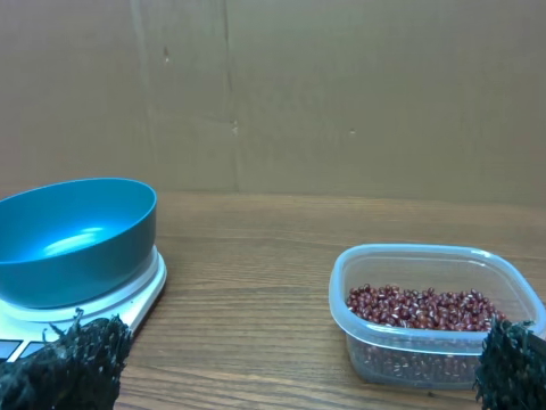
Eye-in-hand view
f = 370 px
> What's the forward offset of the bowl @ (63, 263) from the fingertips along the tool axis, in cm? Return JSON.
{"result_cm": 16.9}
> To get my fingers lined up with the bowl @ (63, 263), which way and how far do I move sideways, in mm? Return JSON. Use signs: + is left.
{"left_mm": 194}
